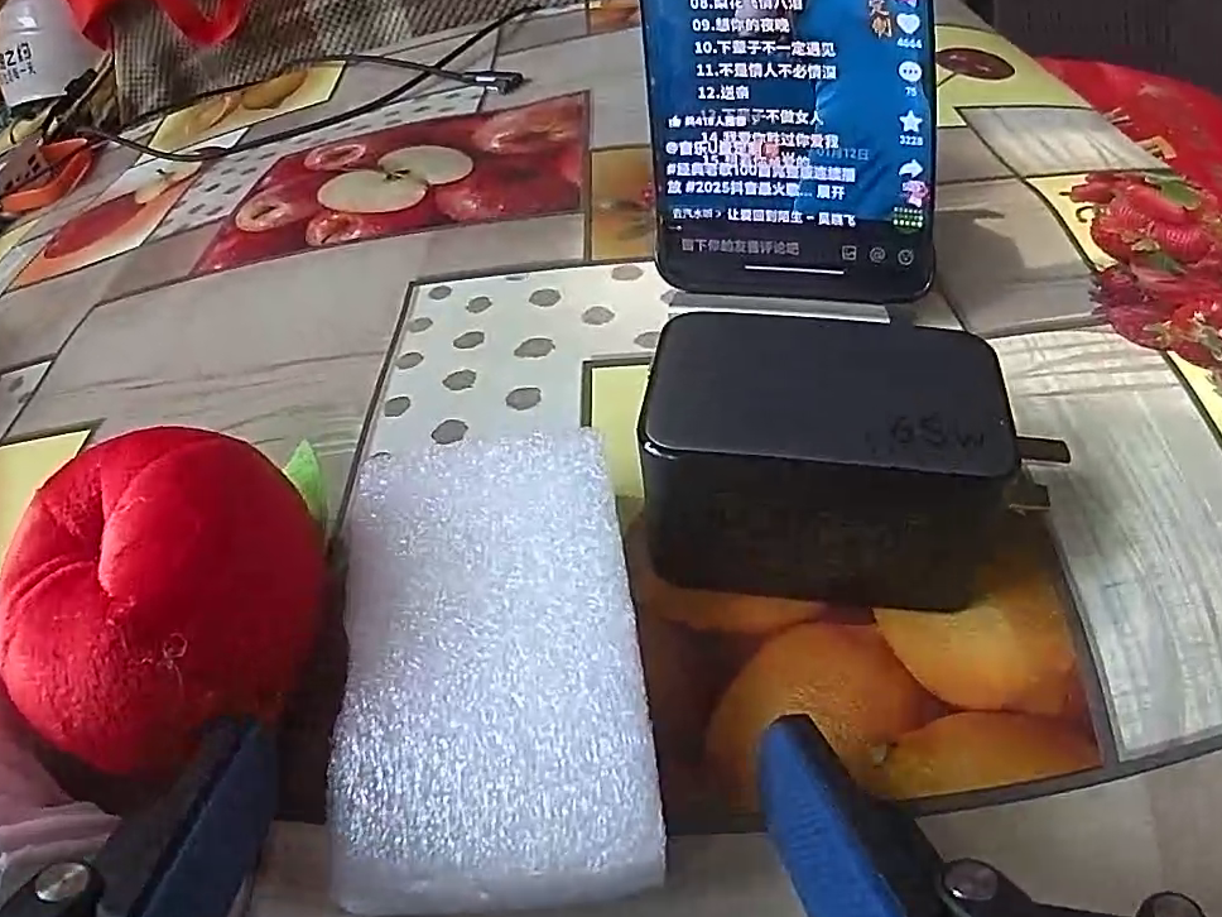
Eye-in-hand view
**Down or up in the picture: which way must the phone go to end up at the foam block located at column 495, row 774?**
down

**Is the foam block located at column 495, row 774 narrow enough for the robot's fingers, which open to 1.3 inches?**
no

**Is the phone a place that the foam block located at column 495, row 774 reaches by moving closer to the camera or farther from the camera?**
farther

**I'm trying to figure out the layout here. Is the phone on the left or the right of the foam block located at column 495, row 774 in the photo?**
right

